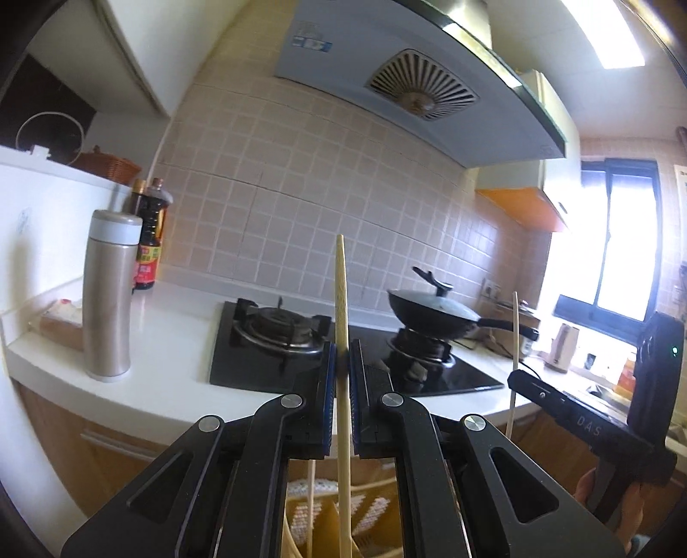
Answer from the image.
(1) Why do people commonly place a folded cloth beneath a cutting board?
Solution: A folded cloth, usually dampened, keeps the board from sliding during cutting.
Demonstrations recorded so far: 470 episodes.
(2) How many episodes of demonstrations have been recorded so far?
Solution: A total of 470 episodes have been recorded so far.
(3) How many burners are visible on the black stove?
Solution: Two burners
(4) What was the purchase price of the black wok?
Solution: The photo cannot show that
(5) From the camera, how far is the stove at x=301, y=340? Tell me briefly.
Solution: Its depth is about 552 mm.
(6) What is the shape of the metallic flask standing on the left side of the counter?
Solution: Cylindrical
